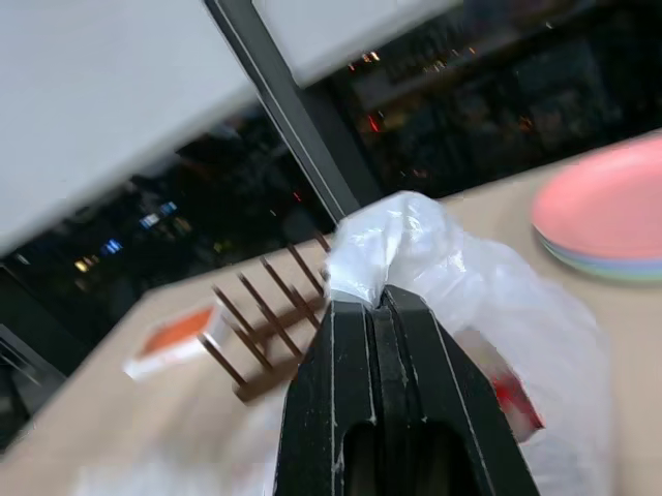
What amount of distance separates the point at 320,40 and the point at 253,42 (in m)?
0.118

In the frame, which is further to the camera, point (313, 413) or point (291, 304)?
point (291, 304)

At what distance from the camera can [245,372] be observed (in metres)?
0.449

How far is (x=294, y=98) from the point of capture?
0.763m

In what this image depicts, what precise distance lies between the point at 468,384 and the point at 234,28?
0.779 meters

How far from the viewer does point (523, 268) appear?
145 millimetres

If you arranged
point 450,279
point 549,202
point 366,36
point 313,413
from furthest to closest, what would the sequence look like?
1. point 366,36
2. point 549,202
3. point 450,279
4. point 313,413

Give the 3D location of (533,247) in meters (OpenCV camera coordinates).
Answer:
(0.212, 0.000, 0.416)

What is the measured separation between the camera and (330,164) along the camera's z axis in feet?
2.668

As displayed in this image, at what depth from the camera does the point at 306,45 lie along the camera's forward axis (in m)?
0.733

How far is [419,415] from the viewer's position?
0.061 m

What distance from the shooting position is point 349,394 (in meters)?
0.062

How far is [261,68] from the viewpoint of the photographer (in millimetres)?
736

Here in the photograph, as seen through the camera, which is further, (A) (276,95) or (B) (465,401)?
(A) (276,95)

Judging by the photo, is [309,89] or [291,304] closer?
[291,304]

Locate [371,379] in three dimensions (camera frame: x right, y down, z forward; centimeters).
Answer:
(0.7, 2.1, 6.6)

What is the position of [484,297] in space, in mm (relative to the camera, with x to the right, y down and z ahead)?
(51, 16, 131)

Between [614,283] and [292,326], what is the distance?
0.312 m

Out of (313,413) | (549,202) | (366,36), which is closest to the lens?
(313,413)

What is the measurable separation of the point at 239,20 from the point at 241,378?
602mm

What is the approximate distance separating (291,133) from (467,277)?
0.704 meters

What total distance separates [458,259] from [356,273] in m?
0.045

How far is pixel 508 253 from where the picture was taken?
143 millimetres
